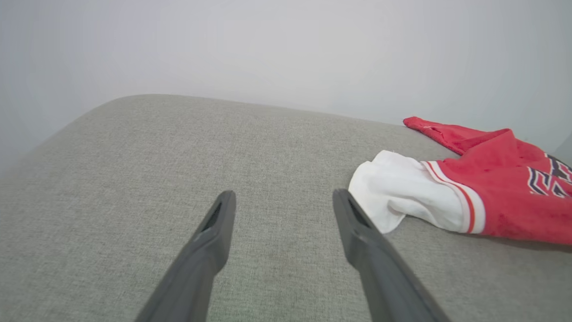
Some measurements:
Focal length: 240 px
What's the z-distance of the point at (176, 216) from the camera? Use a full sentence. The distance between the lens and the point at (176, 216) is 8.2 in.
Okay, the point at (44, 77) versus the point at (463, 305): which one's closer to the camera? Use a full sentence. Between the point at (44, 77) and the point at (463, 305), the one more in the foreground is the point at (463, 305).
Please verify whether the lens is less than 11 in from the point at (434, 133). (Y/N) N
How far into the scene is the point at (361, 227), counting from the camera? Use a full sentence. From where the picture was taken, the point at (361, 227) is about 3.3 in away.
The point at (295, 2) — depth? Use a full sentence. The distance from the camera to the point at (295, 2) comes out to 17.0 in.
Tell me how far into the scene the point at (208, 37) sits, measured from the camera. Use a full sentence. Measured from the camera, the point at (208, 37) is 18.7 in away.
